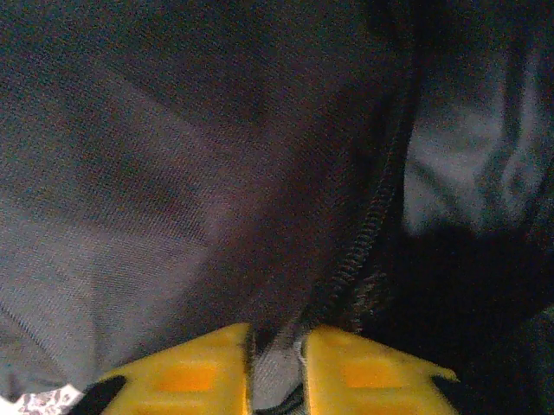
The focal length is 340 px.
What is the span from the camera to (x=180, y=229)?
0.302 ft

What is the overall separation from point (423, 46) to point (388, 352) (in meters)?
0.072

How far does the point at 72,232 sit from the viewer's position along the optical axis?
0.315 ft

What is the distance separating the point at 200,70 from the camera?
0.085 m

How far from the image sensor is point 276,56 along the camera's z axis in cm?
8.3

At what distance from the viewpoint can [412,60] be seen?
0.083 meters

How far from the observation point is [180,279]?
101 millimetres

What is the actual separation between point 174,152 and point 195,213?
0.054ft

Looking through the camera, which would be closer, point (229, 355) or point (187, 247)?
point (229, 355)

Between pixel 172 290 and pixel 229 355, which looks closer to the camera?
pixel 229 355

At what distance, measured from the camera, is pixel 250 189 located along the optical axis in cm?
9.1

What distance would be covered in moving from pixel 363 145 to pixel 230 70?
3.9 cm

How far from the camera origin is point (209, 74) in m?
0.085

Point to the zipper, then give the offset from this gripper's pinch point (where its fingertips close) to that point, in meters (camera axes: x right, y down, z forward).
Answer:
(363, 242), offset (0.021, -0.027, -0.007)

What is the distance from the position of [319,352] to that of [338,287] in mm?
18

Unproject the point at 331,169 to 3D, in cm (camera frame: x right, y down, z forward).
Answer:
(1.4, -1.1, 8.9)

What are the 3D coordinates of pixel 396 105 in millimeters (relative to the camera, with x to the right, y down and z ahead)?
(30, -27, 86)
